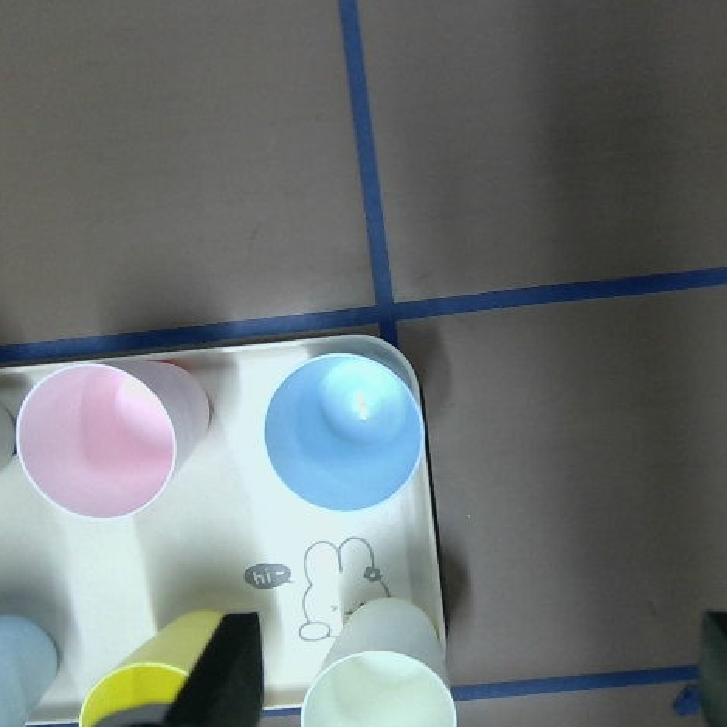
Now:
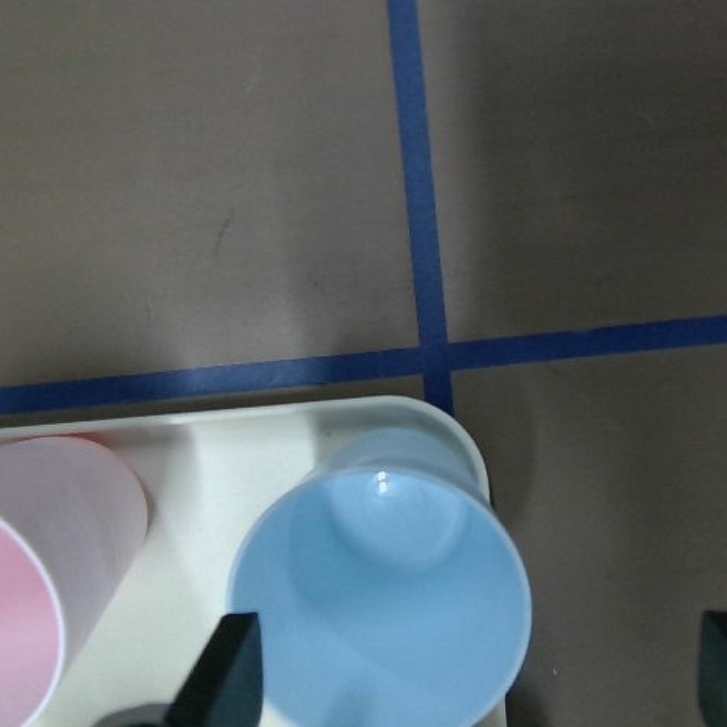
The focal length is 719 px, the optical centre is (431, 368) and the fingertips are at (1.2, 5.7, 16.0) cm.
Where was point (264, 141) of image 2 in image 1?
[278, 181]
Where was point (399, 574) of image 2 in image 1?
[364, 447]
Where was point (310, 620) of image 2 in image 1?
[309, 461]
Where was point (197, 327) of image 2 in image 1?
[239, 295]
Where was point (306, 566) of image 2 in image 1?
[306, 433]
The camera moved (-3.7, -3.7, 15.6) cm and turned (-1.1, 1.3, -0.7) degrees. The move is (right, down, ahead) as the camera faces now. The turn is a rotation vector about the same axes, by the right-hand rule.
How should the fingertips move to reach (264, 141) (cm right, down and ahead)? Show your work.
In image 1: (278, 181)
Lens distortion: small
Without the rotation = (278, 181) rotated by (1.1, -1.3, 0.7) degrees = (262, 163)
Shift in y = 163 − 141 = 22 px
Pixels from centre = 163 − 368 = -205 px
Depth = (focal length × move down − pixels from centre × move ahead) ÷ shift = (719 × (-3.7) − (-205) × 15.6) ÷ 22 = (-2660.3 − (-3198)) ÷ 22 = 537.7 ÷ 22 = 24.4 cm
Right of the camera = (x − centre x) × depth ÷ focal length = (264 − 431) × 24.4 ÷ 719 = -5.7 cm
Down from the camera = (y − centre y) × depth ÷ focal length = (141 − 368) × 24.4 ÷ 719 = -7.7 cm
Offset = (right, down, depth) − fingertips = (-5.7, -7.7, 24.4) − (1.2, 5.7, 16.0) = (-6.9, -13.4, 8.4) cm
Would the fingertips close on that exact spot? no
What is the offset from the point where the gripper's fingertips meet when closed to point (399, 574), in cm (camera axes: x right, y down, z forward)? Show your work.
In image 1: (364, 447)
Lens distortion: small
Without the rotation = (364, 447) rotated by (1.1, -1.3, 0.7) degrees = (347, 432)
Shift in y = 432 − 574 = -142 px
Pixels from centre = 432 − 368 = 64 px
Depth = (focal length × move down − pixels from centre × move ahead) ÷ shift = (719 × (-3.7) − 64 × 15.6) ÷ (-142) = (-2660.3 − 998.4) ÷ (-142) = -3658.7 ÷ (-142) = 25.8 cm
Right of the camera = (x − centre x) × depth ÷ focal length = (399 − 431) × 25.8 ÷ 719 = -1.1 cm
Down from the camera = (y − centre y) × depth ÷ focal length = (574 − 368) × 25.8 ÷ 719 = 7.4 cm
Offset = (right, down, depth) − fingertips = (-1.1, 7.4, 25.8) − (1.2, 5.7, 16.0) = (-2.3, 1.7, 9.8) cm
Would the fingertips close on that exact spot? no
